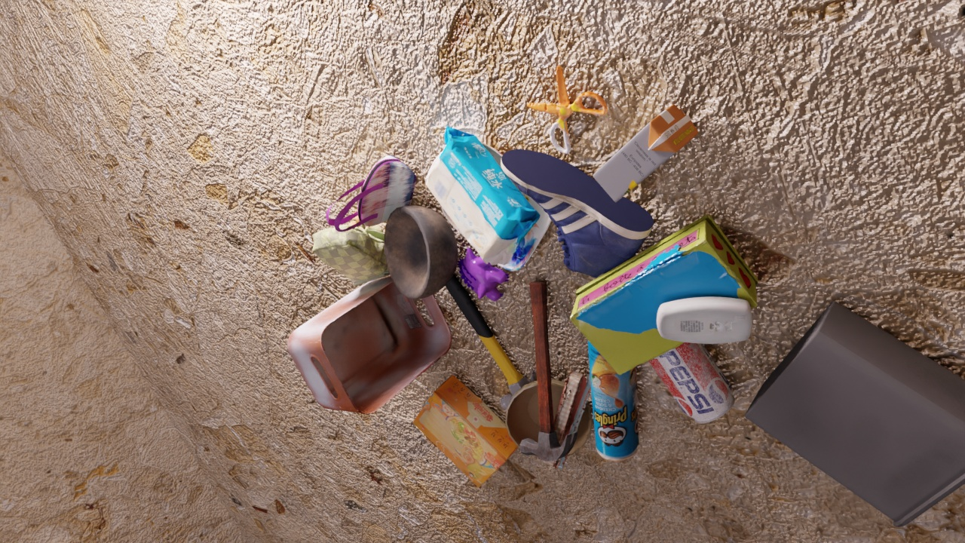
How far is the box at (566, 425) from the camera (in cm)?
117.5
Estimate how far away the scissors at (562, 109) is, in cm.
96.0
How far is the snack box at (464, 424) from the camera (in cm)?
140.7
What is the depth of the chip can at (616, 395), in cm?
111.3
